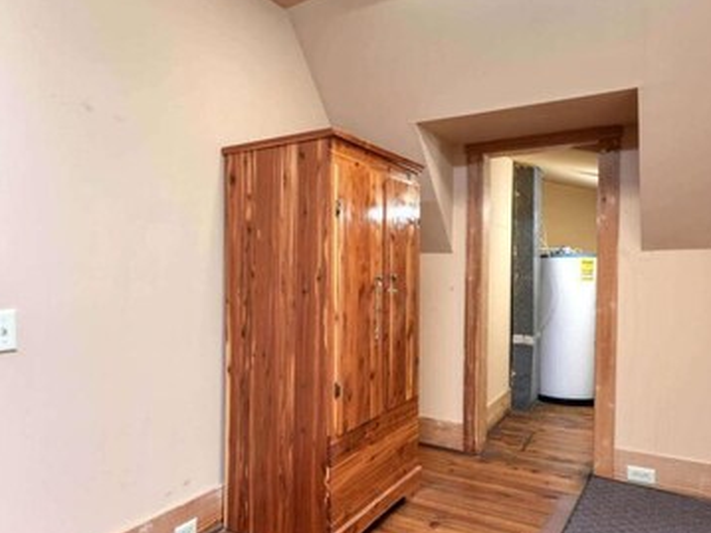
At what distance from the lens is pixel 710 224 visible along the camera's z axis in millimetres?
3105

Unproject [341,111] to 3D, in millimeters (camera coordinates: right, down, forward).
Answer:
(-105, -929, 3258)

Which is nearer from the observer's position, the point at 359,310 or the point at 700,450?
the point at 359,310

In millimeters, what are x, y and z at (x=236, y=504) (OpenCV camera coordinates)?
(-551, 1084, 2374)

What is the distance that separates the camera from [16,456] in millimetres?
1563

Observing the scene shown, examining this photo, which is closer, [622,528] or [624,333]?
[622,528]

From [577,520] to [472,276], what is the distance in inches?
60.4

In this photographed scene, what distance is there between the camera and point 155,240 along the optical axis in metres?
2.08

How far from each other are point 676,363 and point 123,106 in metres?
3.18

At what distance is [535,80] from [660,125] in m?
0.60

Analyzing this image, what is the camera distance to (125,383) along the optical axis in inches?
76.7

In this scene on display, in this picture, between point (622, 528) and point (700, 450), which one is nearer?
point (622, 528)

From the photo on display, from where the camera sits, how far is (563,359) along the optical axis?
17.0 feet

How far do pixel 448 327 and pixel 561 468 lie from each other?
107cm

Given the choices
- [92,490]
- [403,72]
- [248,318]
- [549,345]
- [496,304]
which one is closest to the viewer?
[92,490]

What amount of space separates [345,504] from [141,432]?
35.8 inches

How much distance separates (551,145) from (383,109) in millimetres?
1095

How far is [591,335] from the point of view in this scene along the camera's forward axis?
5108mm

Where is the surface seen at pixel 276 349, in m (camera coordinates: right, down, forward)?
(-0.35, 0.36, 2.28)

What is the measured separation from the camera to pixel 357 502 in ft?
7.78

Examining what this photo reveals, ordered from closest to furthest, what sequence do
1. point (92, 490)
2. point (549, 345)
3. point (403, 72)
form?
point (92, 490), point (403, 72), point (549, 345)

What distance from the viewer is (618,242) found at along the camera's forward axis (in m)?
3.38

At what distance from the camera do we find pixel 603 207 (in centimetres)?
342
